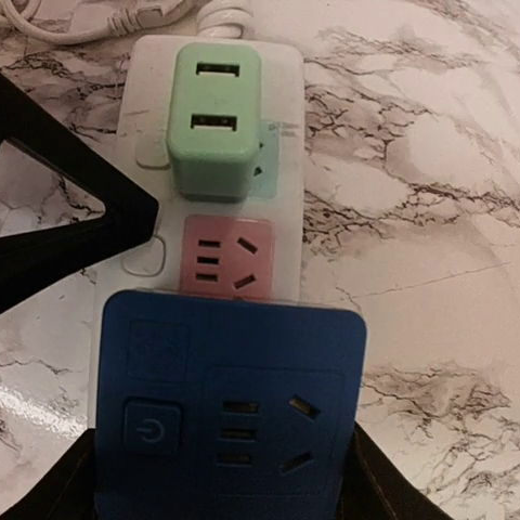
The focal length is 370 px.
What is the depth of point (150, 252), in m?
0.138
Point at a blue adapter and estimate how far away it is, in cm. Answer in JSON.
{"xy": [228, 400], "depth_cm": 7.5}
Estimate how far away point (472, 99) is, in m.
0.182
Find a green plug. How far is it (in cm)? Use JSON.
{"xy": [212, 132], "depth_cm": 9.7}
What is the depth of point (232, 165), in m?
0.099
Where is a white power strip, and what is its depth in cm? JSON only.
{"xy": [151, 265], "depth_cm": 13.8}
